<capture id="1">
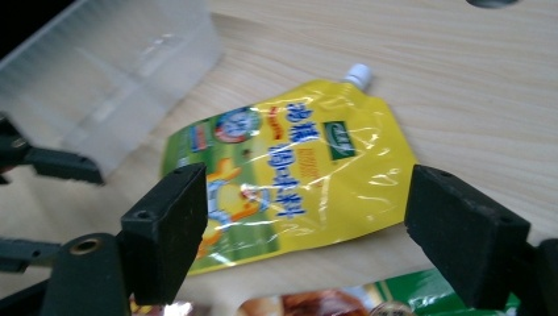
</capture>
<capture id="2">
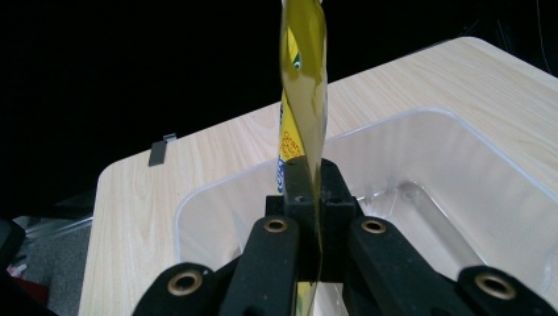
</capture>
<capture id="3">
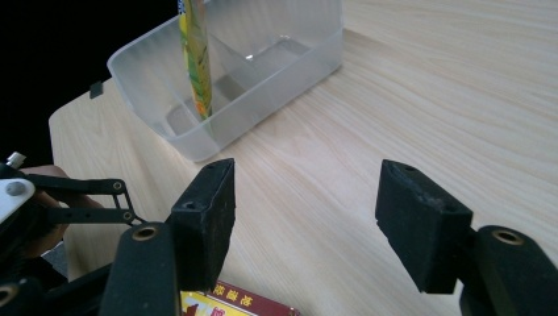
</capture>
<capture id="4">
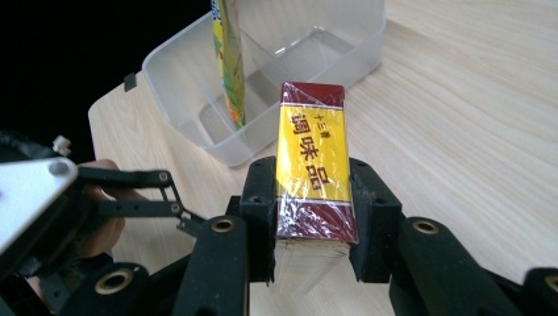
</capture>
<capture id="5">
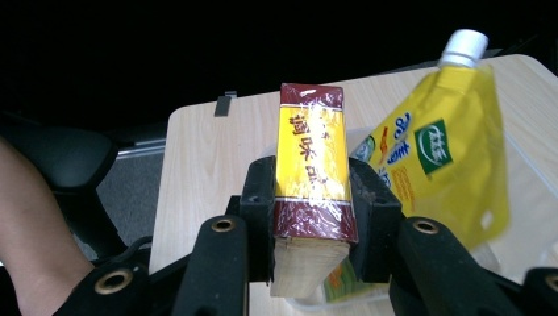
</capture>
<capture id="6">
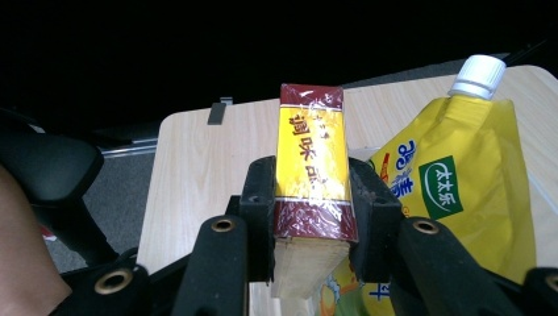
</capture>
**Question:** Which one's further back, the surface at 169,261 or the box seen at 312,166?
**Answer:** surface at 169,261

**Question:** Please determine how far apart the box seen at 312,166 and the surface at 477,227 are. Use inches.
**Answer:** 3.5

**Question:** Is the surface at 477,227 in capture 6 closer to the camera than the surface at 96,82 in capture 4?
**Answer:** Yes.

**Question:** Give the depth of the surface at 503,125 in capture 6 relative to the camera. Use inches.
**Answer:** 5.3

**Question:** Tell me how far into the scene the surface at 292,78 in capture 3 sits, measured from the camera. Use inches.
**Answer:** 11.7

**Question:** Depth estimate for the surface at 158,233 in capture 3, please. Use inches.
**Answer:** 2.6

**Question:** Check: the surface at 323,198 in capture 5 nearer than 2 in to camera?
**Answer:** No.

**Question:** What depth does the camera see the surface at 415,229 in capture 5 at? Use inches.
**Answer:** 2.7

